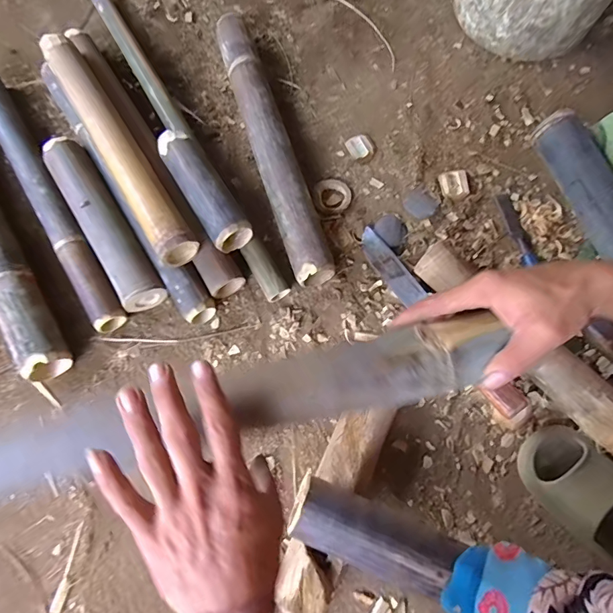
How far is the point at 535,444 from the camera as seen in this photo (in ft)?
1.809

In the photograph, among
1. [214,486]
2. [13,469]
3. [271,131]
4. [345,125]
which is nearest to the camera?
[214,486]

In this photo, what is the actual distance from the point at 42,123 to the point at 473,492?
0.946 m

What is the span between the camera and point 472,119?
2.460 ft

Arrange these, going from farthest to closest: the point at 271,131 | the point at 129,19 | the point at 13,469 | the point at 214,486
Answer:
1. the point at 129,19
2. the point at 271,131
3. the point at 13,469
4. the point at 214,486

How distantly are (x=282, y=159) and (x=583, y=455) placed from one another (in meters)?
0.600

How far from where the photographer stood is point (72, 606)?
52.5 cm

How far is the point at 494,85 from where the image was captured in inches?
30.25

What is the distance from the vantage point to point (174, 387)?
0.931 ft

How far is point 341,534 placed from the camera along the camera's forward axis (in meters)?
0.463

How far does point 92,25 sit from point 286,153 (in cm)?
51.9

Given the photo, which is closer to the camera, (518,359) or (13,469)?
(518,359)

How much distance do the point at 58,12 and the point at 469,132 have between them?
0.835 metres

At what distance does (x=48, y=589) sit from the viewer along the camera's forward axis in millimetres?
537

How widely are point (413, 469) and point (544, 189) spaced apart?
51.5 cm

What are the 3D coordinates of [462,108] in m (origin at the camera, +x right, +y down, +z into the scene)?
(0.282, -0.357, 0.755)

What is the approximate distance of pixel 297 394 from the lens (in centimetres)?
32.4

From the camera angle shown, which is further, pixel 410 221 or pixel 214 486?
pixel 410 221

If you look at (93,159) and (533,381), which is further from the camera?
(93,159)

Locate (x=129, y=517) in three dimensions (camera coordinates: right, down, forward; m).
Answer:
(-0.111, 0.132, 0.262)

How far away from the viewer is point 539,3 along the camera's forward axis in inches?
26.55

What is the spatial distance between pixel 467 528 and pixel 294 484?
9.44 inches

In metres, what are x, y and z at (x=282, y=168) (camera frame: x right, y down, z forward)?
(-0.038, -0.220, 0.663)
